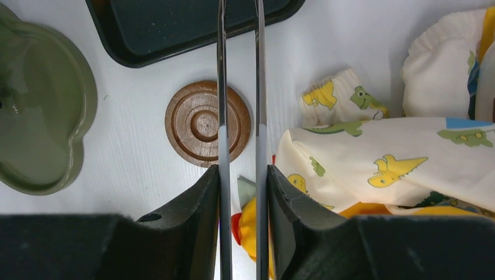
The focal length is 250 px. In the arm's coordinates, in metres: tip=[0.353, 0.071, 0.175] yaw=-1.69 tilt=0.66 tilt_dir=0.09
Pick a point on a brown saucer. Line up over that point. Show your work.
Brown saucer: at (191, 115)
Going straight down, the gripper lands at: (267, 122)
Offset right in the picture ≈ -0.093 m
Offset up in the picture ≈ 0.008 m
Picture right, in the arm's axes = (cos(yaw), sin(yaw)) = (cos(-1.69), sin(-1.69)) = (-0.119, -0.993)
Picture up, in the arm's axes = (-sin(yaw), cos(yaw)) = (0.993, -0.119)
Move = offset right × picture right + offset up × picture up = -0.093 × (-0.119, -0.993) + 0.008 × (0.993, -0.119) = (0.019, 0.091) m
New position = tip + move = (0.353, 0.071) + (0.019, 0.091) = (0.372, 0.162) m
Length of the move = √(0.019² + 0.091²) = 0.093 m
Lined up already (within 0.02 m)? 0.093 ≥ 0.02, so no
